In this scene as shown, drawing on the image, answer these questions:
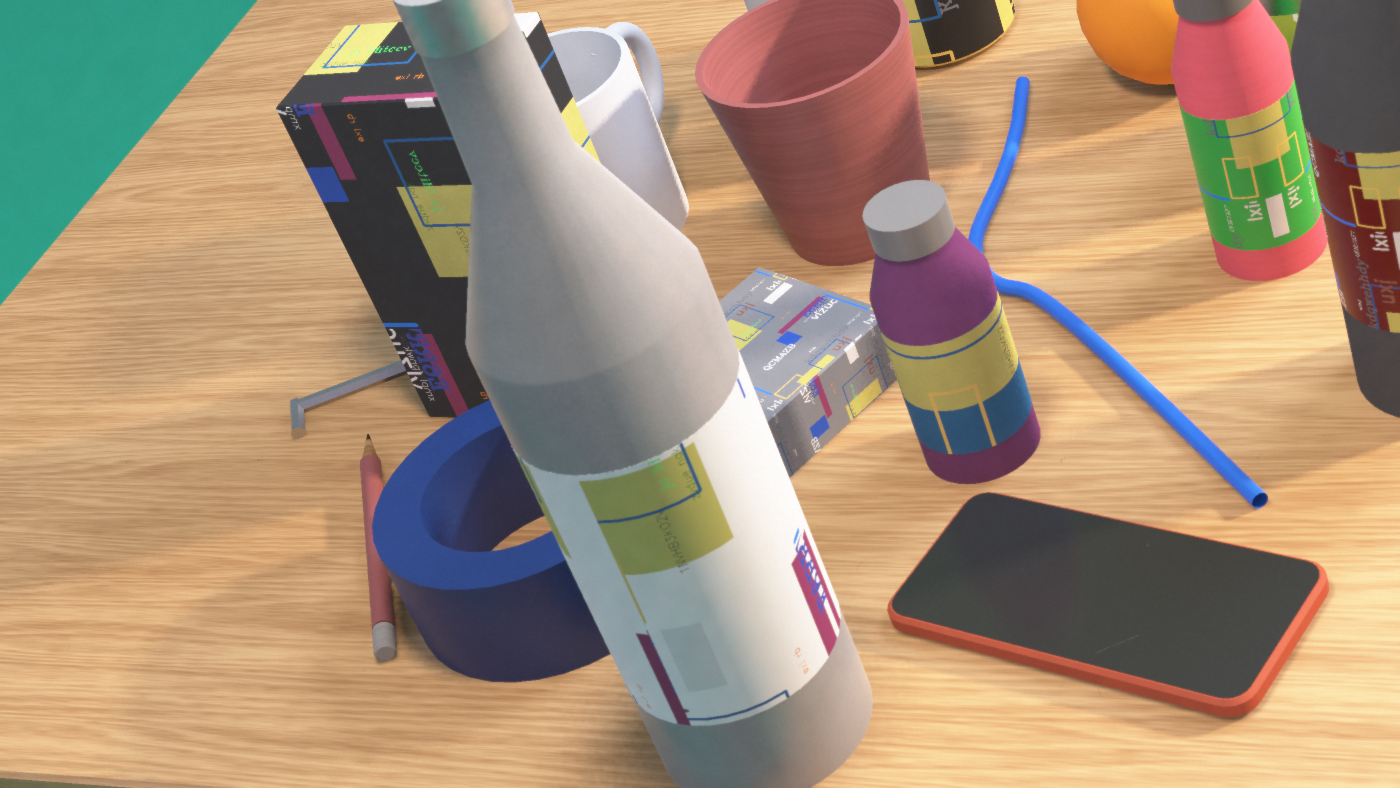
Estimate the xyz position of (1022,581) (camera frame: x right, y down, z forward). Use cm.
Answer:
(11.1, 6.5, 85.5)

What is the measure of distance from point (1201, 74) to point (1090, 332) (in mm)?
110

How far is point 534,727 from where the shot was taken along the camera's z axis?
890mm

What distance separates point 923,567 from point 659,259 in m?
0.205

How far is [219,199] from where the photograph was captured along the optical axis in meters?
1.281

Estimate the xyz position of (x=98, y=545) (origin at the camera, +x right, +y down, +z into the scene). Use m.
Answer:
(-0.259, 0.065, 1.069)

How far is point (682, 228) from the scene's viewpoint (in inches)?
43.97

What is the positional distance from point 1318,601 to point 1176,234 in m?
0.228

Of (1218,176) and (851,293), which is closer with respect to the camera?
(1218,176)

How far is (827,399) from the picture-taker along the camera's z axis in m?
0.955

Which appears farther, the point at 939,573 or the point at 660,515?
the point at 939,573

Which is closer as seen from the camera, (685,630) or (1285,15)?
(685,630)

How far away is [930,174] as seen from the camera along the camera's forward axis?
1.086 metres

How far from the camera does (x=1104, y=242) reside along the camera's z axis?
3.303 ft

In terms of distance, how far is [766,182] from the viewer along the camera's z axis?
3.388 feet

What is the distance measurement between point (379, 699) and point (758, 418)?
0.238m

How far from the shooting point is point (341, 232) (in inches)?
39.57

